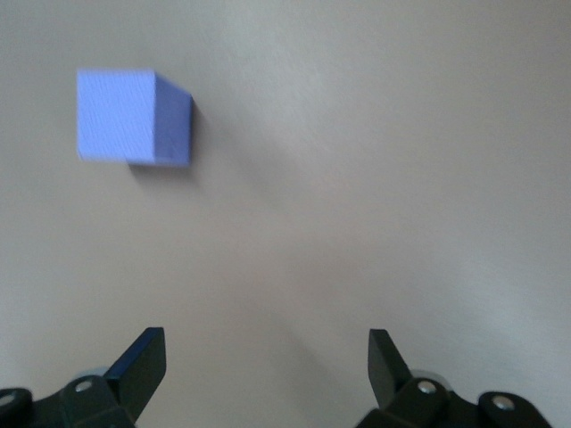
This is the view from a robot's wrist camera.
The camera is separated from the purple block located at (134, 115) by 0.24 m.
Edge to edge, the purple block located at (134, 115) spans 0.08 m.
